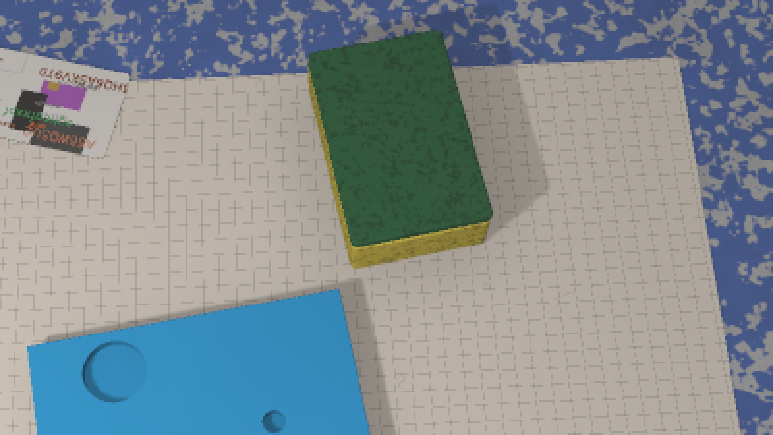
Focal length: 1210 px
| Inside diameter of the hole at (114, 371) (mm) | 32 |
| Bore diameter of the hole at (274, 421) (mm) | 12 |
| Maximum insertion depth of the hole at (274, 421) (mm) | 6 |
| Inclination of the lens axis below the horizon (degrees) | 65 |
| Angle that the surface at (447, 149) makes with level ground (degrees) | 0 |
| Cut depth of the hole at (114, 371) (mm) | 6 |
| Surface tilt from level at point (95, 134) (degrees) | 0 |
